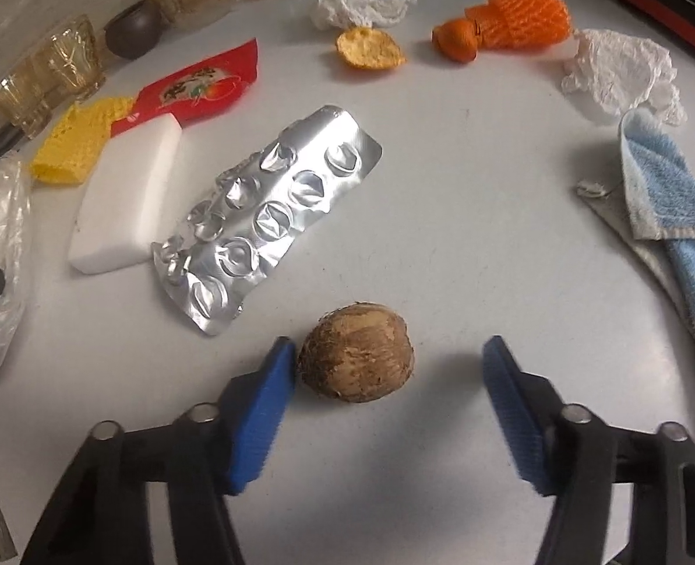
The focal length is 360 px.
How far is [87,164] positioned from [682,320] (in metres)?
0.379

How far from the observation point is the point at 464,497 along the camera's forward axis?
0.102 metres

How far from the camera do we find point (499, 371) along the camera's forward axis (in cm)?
9.6

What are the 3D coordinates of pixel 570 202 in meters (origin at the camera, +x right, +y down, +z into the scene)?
(0.102, -0.036, 0.140)

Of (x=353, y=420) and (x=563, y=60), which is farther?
(x=563, y=60)

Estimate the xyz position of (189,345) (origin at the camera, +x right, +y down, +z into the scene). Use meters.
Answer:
(-0.068, 0.028, 0.143)

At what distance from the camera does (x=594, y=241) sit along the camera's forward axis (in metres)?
0.130

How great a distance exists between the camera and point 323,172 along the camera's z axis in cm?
15.4

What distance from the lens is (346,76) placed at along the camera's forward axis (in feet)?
0.668

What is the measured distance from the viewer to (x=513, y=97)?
0.175 m

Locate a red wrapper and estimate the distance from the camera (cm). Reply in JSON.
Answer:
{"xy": [197, 84], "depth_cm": 22.0}

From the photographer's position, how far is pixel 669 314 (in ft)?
0.356

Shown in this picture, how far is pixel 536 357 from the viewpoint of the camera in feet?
0.383

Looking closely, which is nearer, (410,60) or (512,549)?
(512,549)

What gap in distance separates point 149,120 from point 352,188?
154 millimetres

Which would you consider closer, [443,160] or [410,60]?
[443,160]

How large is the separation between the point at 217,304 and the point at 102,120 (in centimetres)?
21.7

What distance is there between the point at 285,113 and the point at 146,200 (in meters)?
0.096

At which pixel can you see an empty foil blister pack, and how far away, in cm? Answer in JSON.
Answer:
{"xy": [268, 213], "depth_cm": 14.8}
